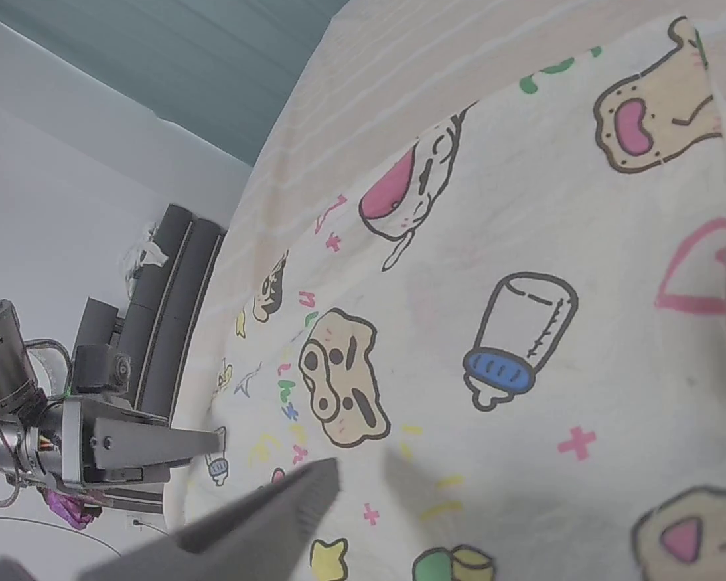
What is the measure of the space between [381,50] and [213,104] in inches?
73.08

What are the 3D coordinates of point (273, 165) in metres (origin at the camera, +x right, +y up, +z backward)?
(-0.147, 0.192, -0.535)

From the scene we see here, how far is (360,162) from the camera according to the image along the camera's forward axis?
27.6 cm

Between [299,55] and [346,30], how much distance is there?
1098 mm

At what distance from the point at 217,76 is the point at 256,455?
2.070 metres

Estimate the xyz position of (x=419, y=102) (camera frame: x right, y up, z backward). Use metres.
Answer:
(0.037, 0.143, -0.240)

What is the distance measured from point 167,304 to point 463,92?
196.7cm

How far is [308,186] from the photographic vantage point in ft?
1.164

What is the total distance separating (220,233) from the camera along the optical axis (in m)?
2.070

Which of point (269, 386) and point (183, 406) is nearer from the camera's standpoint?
point (269, 386)

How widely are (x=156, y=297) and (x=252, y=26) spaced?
4.588ft

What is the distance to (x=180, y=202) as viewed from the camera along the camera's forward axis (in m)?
1.978

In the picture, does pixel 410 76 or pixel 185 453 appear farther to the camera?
pixel 410 76

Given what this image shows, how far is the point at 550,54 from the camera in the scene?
0.485 feet

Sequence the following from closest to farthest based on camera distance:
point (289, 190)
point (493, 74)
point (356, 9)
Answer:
1. point (493, 74)
2. point (289, 190)
3. point (356, 9)

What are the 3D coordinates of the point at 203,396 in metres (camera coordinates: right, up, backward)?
(-0.197, -0.123, -0.408)

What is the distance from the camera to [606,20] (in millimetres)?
123

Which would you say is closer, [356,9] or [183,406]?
[183,406]

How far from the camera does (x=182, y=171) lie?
1.984 metres

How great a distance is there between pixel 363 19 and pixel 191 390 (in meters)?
0.723

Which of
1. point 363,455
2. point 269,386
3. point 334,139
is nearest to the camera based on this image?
point 363,455

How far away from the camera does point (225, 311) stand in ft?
1.464

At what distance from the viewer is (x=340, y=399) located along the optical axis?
0.123m
